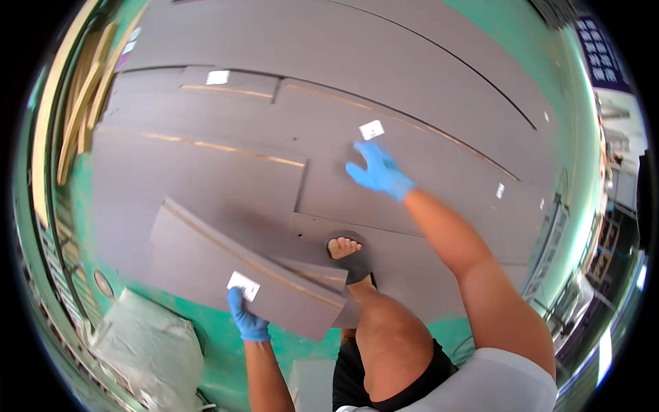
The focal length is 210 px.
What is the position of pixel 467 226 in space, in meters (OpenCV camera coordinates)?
(0.245, 0.043, 0.327)

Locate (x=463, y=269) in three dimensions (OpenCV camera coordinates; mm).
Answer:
(219, 111, 292)

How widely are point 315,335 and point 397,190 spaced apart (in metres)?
0.357

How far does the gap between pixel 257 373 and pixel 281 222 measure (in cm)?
39.6

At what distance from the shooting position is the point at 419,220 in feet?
1.266

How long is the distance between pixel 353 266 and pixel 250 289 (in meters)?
0.284

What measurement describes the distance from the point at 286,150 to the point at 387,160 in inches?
10.20

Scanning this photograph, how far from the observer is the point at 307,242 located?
22.94 inches

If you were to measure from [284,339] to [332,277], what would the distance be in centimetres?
113.2

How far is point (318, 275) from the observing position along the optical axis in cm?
41.5

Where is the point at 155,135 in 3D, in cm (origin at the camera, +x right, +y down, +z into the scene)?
(-52.6, -20.1, 43.3)

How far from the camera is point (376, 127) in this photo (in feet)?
1.839

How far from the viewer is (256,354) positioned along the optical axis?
0.338 meters

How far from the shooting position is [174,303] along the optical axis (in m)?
1.015

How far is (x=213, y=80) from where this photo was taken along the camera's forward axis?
0.465 meters

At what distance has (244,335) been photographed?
1.178 ft

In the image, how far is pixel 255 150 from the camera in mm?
517
